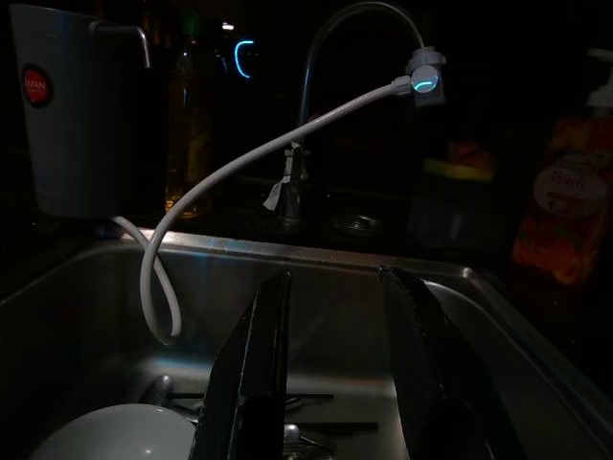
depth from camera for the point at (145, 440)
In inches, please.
16.2 inches, roughly.
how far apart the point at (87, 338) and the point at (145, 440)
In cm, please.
About 15.6 centimetres, straight-line.
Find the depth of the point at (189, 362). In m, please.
Roughly 0.555 metres from the viewpoint.
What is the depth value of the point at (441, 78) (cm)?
It's 41.9 centimetres away.
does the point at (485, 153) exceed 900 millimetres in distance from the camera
no
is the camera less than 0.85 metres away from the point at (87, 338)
yes
